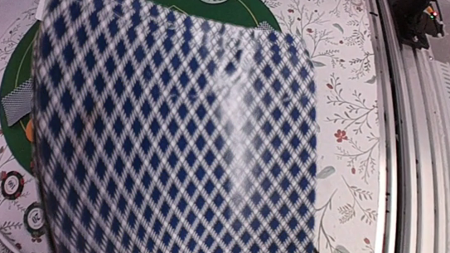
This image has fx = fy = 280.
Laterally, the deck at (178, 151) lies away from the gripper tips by 0.01 meters to the left.
